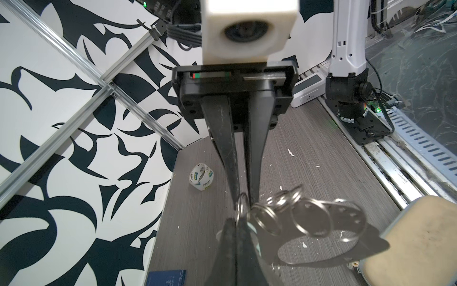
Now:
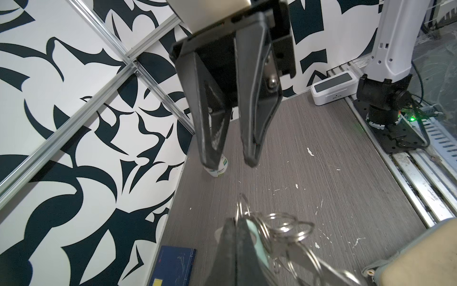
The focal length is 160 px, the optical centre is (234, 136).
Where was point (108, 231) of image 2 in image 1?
[87, 265]
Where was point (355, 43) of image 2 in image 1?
[320, 47]
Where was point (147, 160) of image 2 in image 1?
[129, 182]
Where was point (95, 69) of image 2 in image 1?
[67, 95]
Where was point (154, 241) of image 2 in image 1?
[142, 268]
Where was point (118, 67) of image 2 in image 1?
[93, 91]
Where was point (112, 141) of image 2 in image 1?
[89, 167]
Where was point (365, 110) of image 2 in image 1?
[336, 107]
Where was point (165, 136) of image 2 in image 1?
[148, 156]
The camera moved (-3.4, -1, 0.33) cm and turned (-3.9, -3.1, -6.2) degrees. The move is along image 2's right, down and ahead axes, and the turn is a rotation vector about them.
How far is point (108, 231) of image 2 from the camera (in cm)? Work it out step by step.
Same point in image 1: (87, 265)
Lens distortion: small, but non-square pixels can throw off triangulation
Depth ≈ 48.1 cm
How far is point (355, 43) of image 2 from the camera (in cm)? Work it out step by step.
Same point in image 1: (320, 47)
Lens distortion: small, but non-square pixels can throw off triangulation
Depth ≈ 59.6 cm
